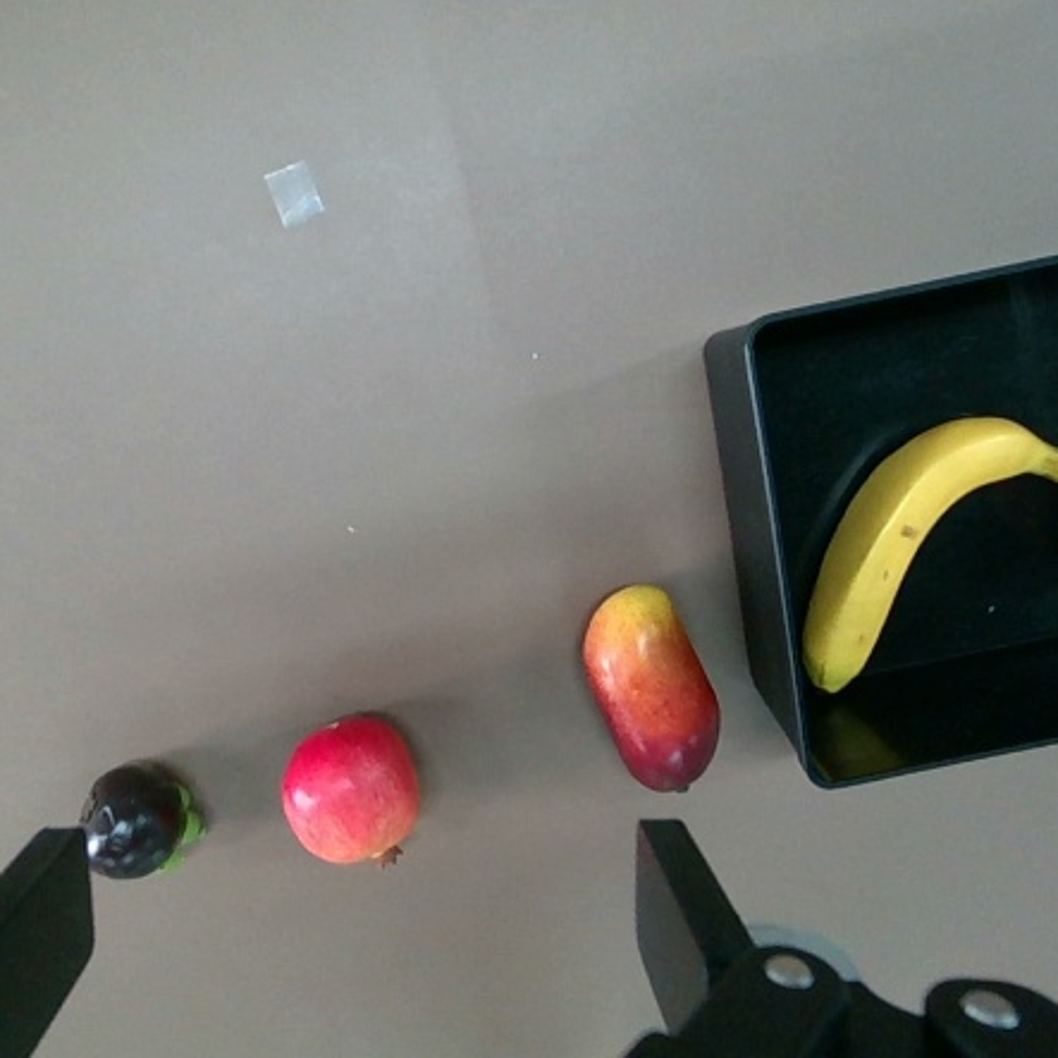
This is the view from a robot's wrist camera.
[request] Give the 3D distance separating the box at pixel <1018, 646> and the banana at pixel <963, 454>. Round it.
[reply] 15cm
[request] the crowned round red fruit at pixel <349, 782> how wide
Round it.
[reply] 8cm
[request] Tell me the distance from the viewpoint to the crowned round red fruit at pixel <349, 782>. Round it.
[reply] 50cm
